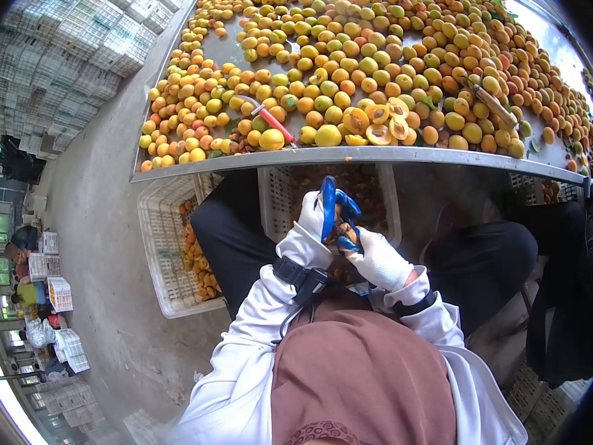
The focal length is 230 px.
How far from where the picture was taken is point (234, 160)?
43.8 centimetres

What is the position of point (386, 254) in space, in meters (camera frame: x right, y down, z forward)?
(0.143, 0.050, 0.337)

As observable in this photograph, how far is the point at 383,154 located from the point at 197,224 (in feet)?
1.298

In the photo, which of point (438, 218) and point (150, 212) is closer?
point (438, 218)

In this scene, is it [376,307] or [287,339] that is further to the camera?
[376,307]

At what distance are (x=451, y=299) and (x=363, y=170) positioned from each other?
54.4 cm

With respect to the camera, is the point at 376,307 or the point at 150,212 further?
the point at 150,212

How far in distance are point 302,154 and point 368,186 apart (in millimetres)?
364

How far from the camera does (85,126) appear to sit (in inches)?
64.14

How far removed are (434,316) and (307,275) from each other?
8.88 inches

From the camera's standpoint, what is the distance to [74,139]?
1720mm

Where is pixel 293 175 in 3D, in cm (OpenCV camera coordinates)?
(-1.2, -17.9, 84.7)

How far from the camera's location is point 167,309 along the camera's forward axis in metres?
0.717

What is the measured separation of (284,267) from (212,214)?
205 millimetres

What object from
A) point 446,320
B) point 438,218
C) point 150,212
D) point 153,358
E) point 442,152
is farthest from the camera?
point 153,358

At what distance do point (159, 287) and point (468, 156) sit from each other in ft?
3.264

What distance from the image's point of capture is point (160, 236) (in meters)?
0.835

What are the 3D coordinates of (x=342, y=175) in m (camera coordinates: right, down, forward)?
(0.162, -0.163, 0.773)

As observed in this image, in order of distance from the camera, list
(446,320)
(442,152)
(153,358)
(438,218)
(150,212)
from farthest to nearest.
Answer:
(153,358) → (150,212) → (438,218) → (442,152) → (446,320)

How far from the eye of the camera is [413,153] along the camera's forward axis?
13.31 inches

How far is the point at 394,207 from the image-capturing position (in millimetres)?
515

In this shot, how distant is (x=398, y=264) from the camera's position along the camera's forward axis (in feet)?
1.081

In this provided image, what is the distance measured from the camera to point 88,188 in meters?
1.441
